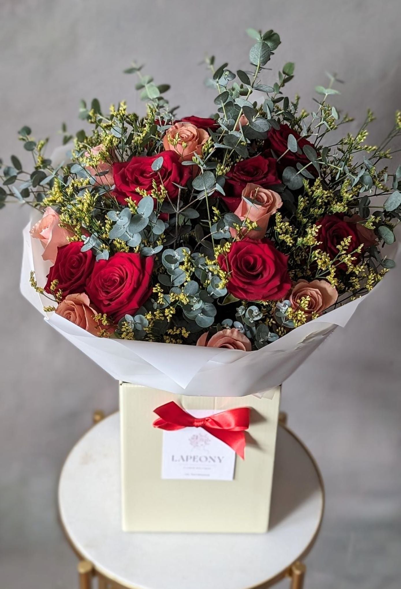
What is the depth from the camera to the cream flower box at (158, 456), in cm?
89.5
